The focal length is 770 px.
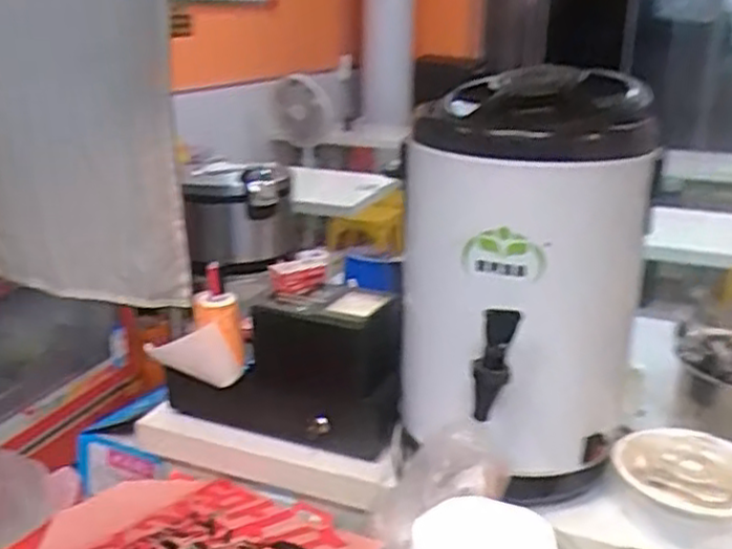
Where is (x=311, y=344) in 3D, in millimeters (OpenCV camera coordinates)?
(-72, 93, 1027)

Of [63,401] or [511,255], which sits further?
[63,401]

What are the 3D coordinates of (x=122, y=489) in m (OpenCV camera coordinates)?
(-0.336, 0.297, 1.060)

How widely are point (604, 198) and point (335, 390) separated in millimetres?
423

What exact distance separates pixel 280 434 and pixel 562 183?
1.656 ft

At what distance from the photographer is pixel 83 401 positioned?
2564mm

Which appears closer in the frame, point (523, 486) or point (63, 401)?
point (523, 486)

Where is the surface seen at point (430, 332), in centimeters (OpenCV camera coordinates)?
(8.3, 7.5, 99.0)

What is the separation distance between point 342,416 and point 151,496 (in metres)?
0.28

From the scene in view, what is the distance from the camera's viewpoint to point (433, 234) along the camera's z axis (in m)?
0.99

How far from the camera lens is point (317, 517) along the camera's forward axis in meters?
1.03

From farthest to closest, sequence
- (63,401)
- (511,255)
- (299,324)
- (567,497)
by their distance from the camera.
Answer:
(63,401) > (299,324) > (567,497) > (511,255)

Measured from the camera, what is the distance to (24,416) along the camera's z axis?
94.41 inches

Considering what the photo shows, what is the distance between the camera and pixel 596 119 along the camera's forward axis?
0.87 m

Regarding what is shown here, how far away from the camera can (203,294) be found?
3.482ft

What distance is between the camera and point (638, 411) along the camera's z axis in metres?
1.15

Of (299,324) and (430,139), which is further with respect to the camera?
(299,324)

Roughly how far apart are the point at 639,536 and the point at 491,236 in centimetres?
40.4

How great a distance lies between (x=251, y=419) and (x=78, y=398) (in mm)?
1661

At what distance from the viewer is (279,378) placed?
3.466 ft

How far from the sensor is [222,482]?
3.492 feet

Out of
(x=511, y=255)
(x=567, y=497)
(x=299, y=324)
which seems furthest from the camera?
(x=299, y=324)

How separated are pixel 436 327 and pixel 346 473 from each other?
238mm
